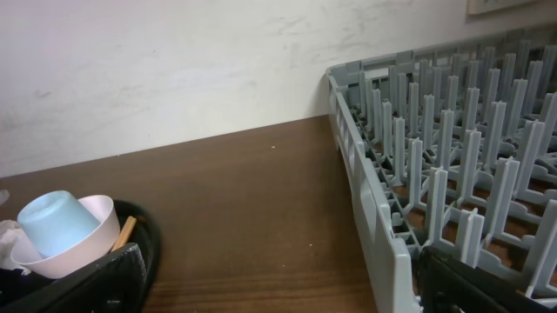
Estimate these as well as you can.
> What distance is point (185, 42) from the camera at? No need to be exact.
~22 in.
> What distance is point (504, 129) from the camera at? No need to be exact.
~16 in.
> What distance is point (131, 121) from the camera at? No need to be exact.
~25 in.
